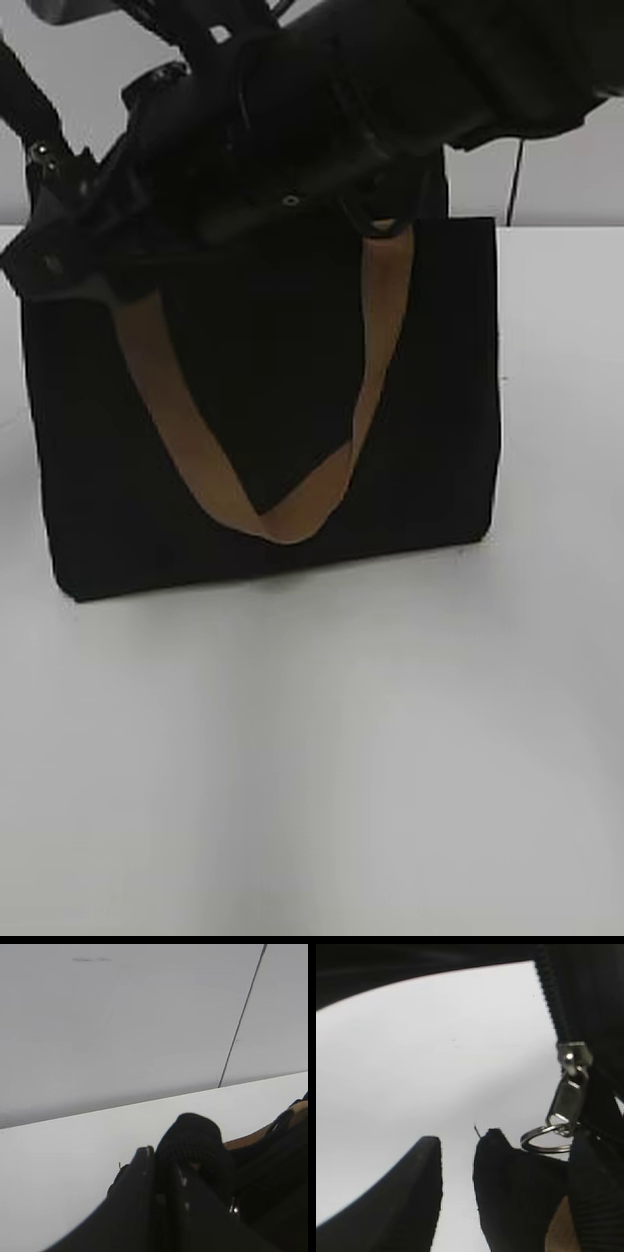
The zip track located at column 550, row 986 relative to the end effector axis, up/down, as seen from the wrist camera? Target offset 56 mm up.
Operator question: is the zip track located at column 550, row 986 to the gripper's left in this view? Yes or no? No
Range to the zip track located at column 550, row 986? 100 mm or so.
